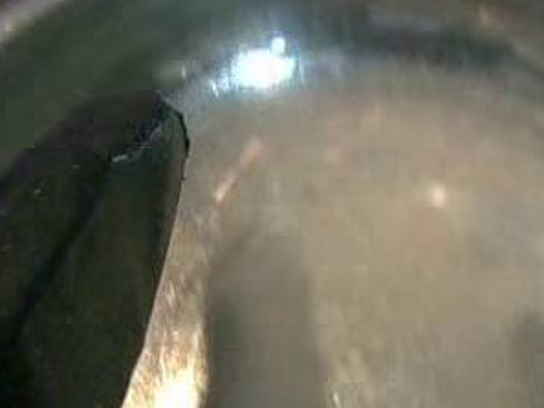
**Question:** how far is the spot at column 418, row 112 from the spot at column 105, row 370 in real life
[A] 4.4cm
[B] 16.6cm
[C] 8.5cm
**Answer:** C

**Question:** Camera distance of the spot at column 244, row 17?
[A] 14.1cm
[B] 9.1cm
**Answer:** A

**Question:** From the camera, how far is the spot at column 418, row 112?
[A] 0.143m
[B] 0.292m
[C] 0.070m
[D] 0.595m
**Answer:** A

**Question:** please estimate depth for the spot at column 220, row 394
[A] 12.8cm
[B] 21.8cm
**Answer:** A

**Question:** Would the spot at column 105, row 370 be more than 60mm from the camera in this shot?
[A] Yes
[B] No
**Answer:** A

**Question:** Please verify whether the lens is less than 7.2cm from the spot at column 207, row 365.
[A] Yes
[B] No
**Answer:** B

